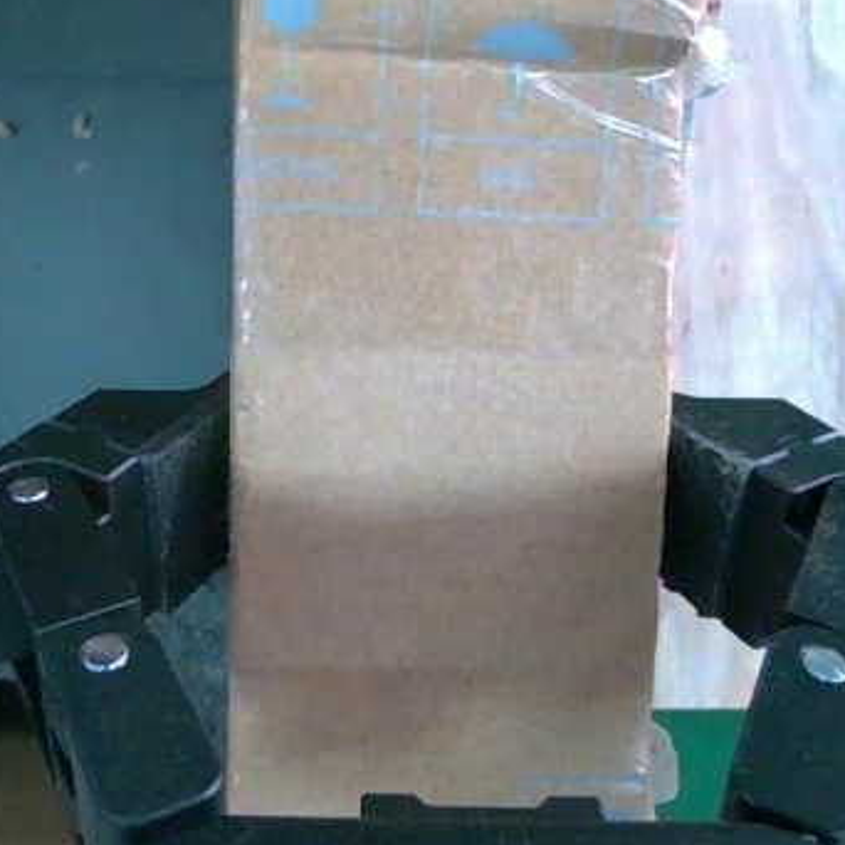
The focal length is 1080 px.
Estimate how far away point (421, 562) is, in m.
0.130
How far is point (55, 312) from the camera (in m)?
0.460
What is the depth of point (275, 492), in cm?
12.8
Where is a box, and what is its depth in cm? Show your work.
Pixel: (485, 159)
Opposite edges: (236, 255), (671, 265)
Apparent span = sqrt((671 - 236)**2 + (265 - 255)**2) = 435 px
True span ~ 5.1 cm
Distance from the camera = focal length * true span / apparent span = 1080 * 5.1 / 435 = 12.7 cm
